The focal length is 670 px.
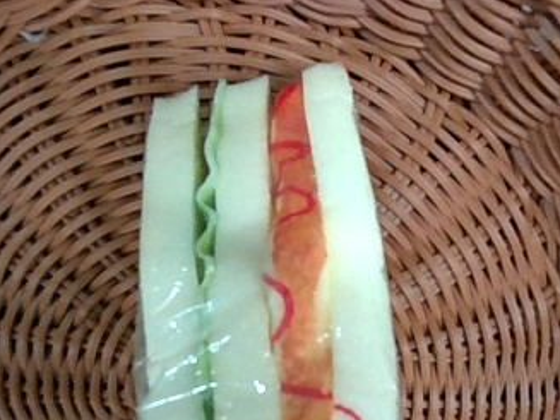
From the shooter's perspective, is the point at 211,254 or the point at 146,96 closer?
the point at 211,254

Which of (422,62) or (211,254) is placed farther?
(422,62)

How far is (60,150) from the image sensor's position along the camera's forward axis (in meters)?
0.195

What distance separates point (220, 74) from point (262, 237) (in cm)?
7.3

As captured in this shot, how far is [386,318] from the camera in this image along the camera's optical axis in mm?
121

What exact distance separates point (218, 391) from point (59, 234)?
0.100 meters

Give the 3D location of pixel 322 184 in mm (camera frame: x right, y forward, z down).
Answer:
(9, 133, -5)

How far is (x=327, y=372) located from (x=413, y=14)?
95mm

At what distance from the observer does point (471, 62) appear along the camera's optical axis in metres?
0.168

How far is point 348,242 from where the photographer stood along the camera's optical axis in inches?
4.96

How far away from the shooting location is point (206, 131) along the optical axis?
0.156m

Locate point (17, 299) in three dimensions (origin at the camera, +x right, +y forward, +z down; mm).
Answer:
(-75, 203, 26)

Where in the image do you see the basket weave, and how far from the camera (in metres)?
(557, 261), 0.190 metres

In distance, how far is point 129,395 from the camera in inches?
8.14

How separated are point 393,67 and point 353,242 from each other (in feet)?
0.250

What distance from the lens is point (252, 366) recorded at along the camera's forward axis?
0.387 ft

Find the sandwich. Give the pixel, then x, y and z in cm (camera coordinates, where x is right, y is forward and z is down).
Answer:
(268, 330), at (-0.2, 12.0, 2.2)

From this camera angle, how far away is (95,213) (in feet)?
0.648

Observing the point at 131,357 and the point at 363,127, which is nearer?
the point at 363,127
